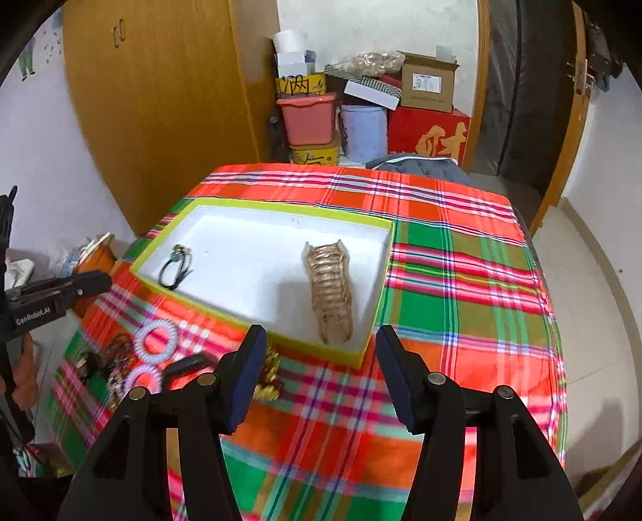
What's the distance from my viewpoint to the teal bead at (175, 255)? 0.274 meters
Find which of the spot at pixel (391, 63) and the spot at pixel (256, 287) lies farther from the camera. the spot at pixel (391, 63)
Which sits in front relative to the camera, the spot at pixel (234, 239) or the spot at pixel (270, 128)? the spot at pixel (234, 239)
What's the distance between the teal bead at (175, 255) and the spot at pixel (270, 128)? 0.689 meters
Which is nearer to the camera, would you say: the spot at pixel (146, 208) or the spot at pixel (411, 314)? the spot at pixel (411, 314)
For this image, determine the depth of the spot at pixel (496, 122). 1.078 meters
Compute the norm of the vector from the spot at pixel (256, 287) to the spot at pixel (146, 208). 1.018 meters
